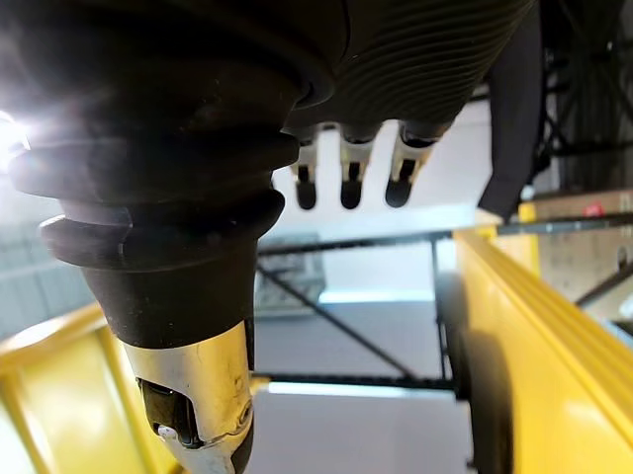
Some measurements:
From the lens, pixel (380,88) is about 9 centimetres away.
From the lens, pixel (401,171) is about 17 centimetres away.
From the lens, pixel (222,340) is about 7 centimetres away.
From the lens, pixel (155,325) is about 7 centimetres away.
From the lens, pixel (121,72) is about 4 centimetres away.
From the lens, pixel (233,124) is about 5 centimetres away.
